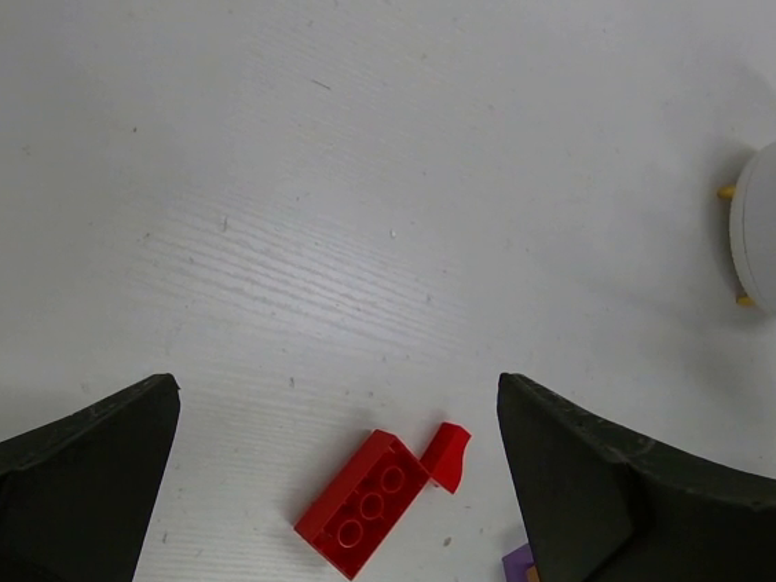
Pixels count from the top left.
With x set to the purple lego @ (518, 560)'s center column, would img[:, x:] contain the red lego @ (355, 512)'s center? No.
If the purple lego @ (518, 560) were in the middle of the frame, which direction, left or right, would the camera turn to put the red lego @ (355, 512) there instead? Left.
